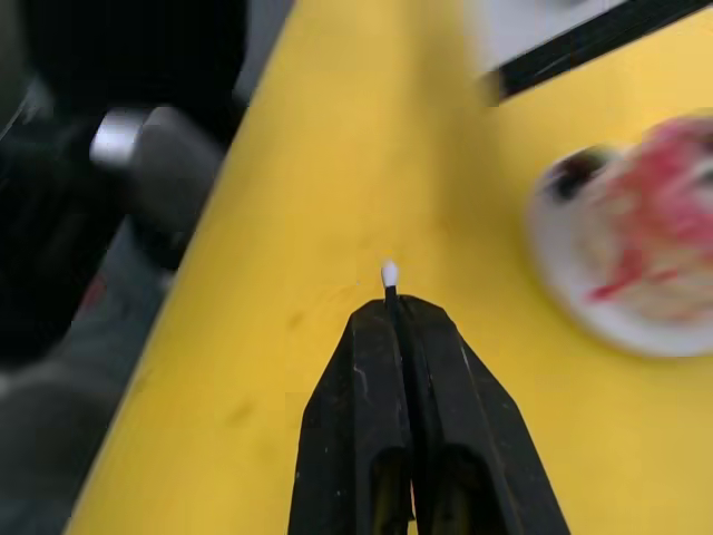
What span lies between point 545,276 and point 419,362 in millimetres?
168

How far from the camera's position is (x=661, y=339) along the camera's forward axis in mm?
206

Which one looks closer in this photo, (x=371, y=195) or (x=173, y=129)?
(x=371, y=195)

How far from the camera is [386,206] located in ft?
0.72

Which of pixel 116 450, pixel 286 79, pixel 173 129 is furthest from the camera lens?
pixel 173 129

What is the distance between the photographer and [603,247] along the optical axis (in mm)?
209

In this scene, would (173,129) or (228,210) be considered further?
(173,129)

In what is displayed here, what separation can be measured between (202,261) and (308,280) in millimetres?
48

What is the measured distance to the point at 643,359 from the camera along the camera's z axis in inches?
8.16

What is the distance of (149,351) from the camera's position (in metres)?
0.18

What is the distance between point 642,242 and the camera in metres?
0.20

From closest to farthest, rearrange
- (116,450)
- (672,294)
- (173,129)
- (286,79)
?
(116,450), (672,294), (286,79), (173,129)

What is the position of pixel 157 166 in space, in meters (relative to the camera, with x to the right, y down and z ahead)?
(-0.172, -0.084, 0.373)

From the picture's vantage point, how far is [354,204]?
218 mm

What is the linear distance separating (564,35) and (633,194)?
9.7 centimetres

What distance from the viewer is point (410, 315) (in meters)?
0.08

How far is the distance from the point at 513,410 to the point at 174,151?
1.282ft

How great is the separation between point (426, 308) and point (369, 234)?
12.8 cm

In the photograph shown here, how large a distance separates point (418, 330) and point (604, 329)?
0.558 feet

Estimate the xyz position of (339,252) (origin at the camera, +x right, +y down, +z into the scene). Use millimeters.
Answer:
(-8, -5, 206)

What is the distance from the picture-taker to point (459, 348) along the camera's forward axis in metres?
0.07

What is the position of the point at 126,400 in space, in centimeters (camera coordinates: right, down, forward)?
(-9.0, 5.4, 16.9)

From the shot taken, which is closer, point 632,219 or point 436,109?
point 632,219
